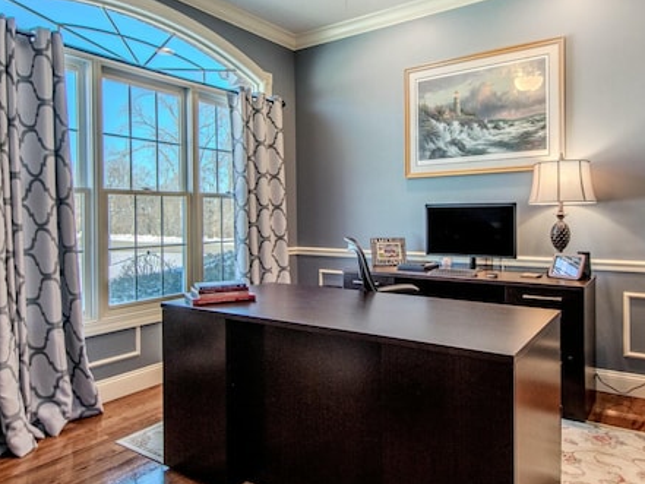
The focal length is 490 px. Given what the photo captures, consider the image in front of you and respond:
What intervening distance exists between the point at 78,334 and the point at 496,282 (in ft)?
8.37

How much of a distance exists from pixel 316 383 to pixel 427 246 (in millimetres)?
1962

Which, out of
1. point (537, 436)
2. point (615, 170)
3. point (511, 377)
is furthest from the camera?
point (615, 170)

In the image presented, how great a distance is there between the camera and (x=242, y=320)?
210 cm

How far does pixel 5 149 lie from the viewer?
102 inches

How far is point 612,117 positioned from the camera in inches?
126

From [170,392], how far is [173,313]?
39 cm

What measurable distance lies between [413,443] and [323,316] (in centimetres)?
58

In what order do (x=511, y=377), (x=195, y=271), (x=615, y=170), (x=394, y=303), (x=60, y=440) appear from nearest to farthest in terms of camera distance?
(x=511, y=377), (x=394, y=303), (x=60, y=440), (x=615, y=170), (x=195, y=271)

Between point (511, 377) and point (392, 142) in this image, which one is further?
point (392, 142)

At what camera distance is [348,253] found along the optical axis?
14.5 feet

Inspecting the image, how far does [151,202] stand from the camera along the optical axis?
3.66 meters

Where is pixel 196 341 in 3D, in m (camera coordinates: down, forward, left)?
(0.45, 2.26, 0.57)

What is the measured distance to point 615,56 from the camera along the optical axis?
3170mm

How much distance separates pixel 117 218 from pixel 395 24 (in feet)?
8.81

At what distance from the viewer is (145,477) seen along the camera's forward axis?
7.70 ft

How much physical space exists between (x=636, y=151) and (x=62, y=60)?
11.8ft

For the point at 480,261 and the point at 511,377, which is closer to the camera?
the point at 511,377

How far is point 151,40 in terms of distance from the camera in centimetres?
360

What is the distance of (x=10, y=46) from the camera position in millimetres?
2627

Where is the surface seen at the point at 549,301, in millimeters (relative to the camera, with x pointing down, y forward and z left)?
(347, 2922, -1326)

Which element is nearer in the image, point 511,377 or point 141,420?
point 511,377

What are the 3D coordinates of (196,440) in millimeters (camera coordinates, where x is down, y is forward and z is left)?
(906, 2306, 577)
